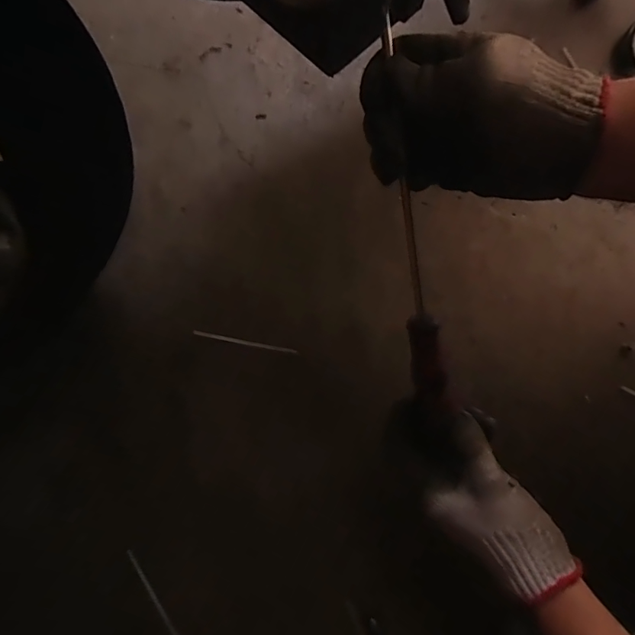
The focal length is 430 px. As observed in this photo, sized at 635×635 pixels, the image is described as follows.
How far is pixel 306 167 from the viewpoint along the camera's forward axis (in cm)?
50.3

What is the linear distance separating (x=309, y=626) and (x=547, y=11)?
812 mm

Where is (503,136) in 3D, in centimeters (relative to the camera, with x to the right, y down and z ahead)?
(10.3, -10.0, 23.7)

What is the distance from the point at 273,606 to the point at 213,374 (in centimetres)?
23.3

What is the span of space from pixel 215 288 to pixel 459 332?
0.860 feet

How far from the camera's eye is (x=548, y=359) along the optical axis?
17.55 inches

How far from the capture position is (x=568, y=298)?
18.52 inches

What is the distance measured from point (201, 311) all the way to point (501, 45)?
340 millimetres

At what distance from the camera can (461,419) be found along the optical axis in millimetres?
321

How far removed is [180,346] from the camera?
1.395 feet

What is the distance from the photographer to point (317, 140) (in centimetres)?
51.8

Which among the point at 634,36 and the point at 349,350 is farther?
the point at 634,36

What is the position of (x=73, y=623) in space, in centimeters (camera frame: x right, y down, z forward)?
(-23.0, 28.8, 40.5)

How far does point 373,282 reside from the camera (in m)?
0.475

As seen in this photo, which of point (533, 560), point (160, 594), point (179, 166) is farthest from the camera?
point (179, 166)

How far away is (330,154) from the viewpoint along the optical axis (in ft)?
1.679

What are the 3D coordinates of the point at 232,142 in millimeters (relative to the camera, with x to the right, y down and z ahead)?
(-101, -208, 509)

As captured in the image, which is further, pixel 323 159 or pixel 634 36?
pixel 634 36

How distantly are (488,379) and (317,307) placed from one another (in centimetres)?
19.0

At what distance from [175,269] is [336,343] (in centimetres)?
19.0

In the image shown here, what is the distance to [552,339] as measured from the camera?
17.82 inches

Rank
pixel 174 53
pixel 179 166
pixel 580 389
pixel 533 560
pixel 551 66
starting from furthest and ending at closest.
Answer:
pixel 174 53 → pixel 179 166 → pixel 580 389 → pixel 533 560 → pixel 551 66
